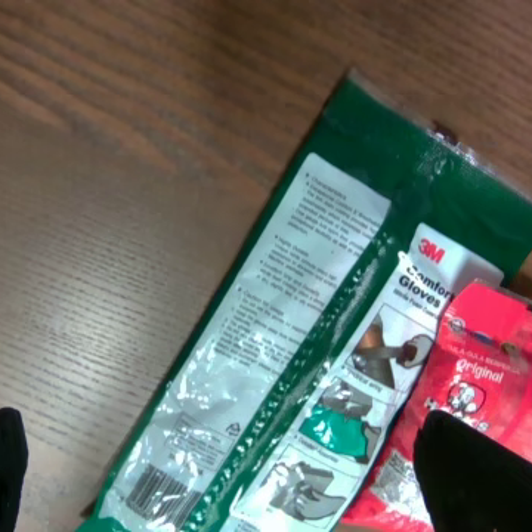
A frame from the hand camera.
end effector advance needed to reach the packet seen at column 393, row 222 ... 16 cm
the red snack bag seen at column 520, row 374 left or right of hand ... right
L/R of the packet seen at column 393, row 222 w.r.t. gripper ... right
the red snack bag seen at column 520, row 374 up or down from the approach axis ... down
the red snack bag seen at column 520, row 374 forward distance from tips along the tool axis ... 13 cm
